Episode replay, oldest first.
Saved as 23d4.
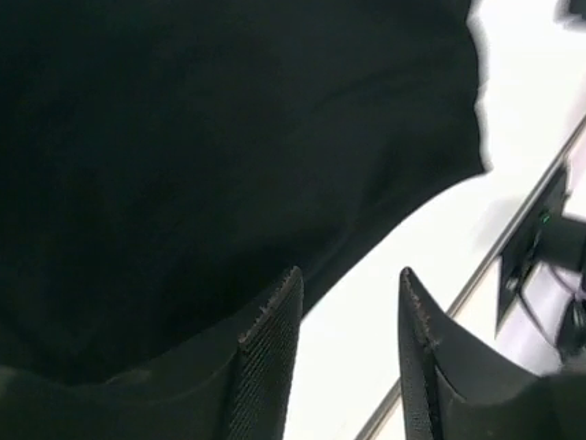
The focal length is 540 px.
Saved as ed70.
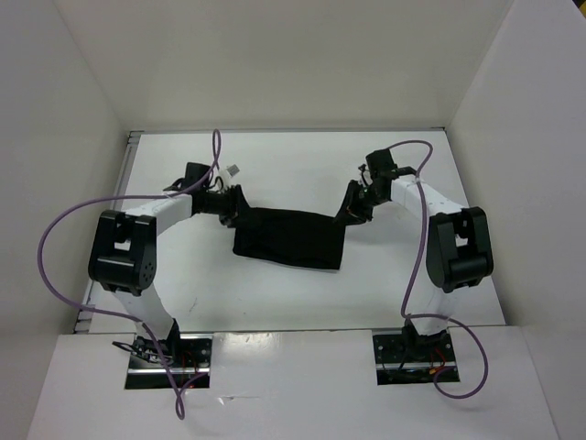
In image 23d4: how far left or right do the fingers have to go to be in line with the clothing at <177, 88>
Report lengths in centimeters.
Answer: 5.8 cm left
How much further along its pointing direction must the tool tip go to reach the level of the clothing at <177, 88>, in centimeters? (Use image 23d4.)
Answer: 6.4 cm
